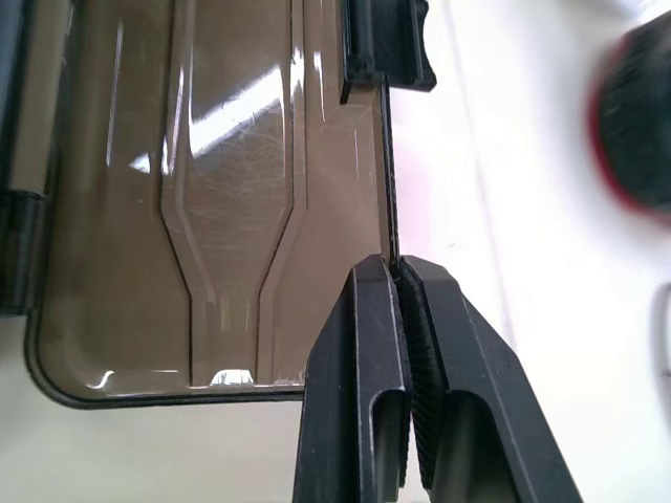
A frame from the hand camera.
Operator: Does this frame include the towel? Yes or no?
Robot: no
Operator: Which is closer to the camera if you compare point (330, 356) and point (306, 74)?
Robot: point (330, 356)
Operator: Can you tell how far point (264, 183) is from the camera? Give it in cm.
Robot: 12.3 centimeters
